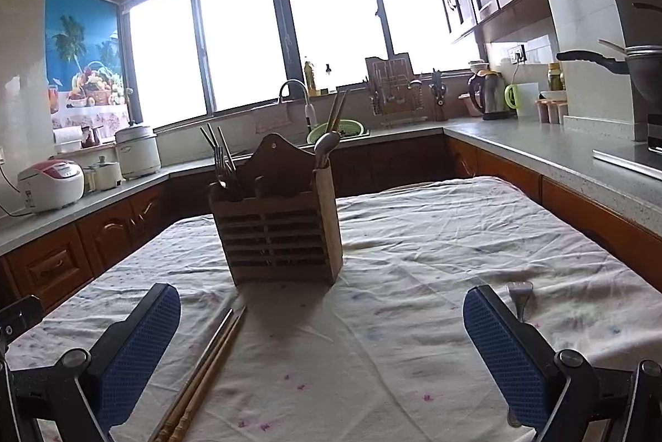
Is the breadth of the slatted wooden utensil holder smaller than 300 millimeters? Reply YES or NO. YES
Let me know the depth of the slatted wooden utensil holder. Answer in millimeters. 409 millimeters
